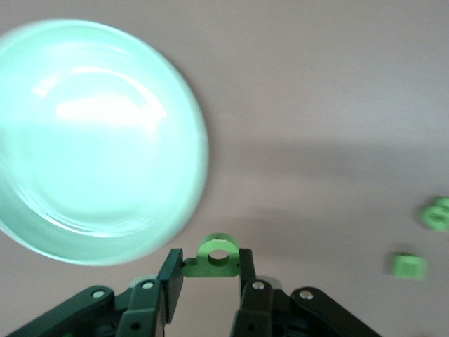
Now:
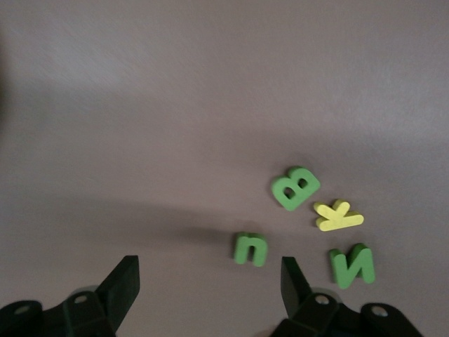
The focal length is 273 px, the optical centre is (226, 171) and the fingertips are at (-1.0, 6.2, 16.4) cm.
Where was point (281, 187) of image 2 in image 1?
[430, 214]
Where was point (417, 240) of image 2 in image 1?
out of view
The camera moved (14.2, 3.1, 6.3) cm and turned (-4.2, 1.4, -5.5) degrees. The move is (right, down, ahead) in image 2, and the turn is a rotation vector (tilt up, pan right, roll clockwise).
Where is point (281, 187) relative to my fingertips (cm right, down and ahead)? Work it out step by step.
Match in image 1: (430, 214)
Lens distortion: small
Corrected for the turn = (430, 214) rotated by (4.2, -1.4, 5.5) degrees = (414, 212)
Disparity in x = 414 - 281 = 133 px
Pixels from centre = 414 - 226 = 188 px
Depth = (focal length · move right - pixels from centre · move ahead) / disparity = (273 · 14.2 - 188 · 6.3) / 133 = (3876.6 - 1184.4) / 133 = 2692.2 / 133 = 20.2 cm
Right of the camera = (x - centre x) · depth / focal length = (281 - 226) · 20.2 / 273 = 4.1 cm
Down from the camera = (y - centre y) · depth / focal length = (187 - 171) · 20.2 / 273 = 1.2 cm
Offset = (right, down, depth) - fingertips = (4.1, 1.2, 20.2) - (-1.0, 6.2, 16.4) = (5.1, -5.0, 3.8) cm
Between the fingers? no
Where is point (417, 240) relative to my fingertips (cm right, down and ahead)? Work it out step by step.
Match in image 1: out of view, so can't triangulate
Depth ≈ 21.6 cm
Right of the camera ≈ 15.3 cm
Down from the camera ≈ 5.5 cm
Offset = (right, down, depth) - fingertips = (15.3, 5.5, 21.6) - (-1.0, 6.2, 16.4) = (16.3, -0.7, 5.2) cm
Between the fingers? no
